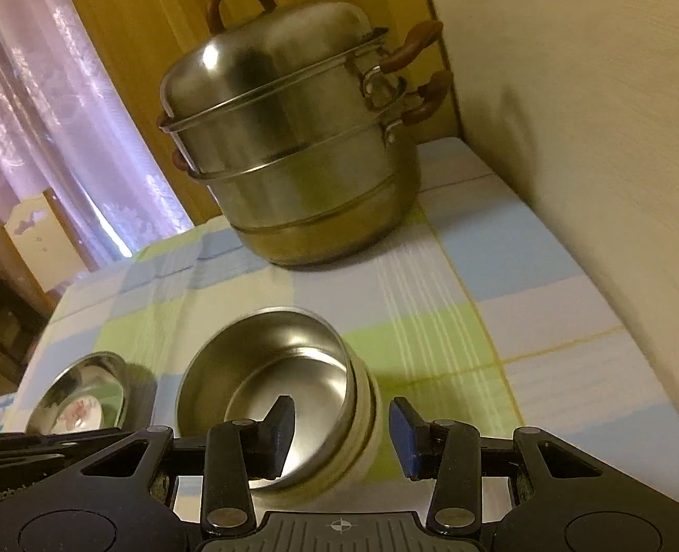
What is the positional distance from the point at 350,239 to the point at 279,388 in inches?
8.34

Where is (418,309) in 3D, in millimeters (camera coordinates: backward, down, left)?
(-361, 32, -75)

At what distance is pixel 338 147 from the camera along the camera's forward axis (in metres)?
0.361

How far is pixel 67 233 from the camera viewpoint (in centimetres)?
125.3

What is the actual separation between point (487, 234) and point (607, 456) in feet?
0.885

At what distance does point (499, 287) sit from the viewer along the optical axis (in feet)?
1.138

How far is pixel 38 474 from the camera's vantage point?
0.099m

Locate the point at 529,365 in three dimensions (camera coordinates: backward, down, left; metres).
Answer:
(-0.276, 0.068, -0.152)

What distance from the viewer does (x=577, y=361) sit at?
0.857 feet

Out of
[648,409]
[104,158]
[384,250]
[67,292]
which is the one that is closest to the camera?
[648,409]

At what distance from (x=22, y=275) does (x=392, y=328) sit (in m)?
2.324

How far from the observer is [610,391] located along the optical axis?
0.755 ft

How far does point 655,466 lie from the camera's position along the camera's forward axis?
0.173 meters

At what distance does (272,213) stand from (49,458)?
327mm

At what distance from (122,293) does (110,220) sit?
1.227m

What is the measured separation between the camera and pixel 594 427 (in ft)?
0.710

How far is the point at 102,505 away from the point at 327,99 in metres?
0.350

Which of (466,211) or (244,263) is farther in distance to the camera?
(244,263)

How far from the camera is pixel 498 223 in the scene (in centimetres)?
41.6

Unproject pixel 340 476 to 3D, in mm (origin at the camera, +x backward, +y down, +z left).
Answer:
(-194, 110, -1)

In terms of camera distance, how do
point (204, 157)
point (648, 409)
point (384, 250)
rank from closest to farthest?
point (648, 409) → point (204, 157) → point (384, 250)

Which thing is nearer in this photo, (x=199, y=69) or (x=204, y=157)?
(x=199, y=69)

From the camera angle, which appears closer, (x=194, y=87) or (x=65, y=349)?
(x=194, y=87)
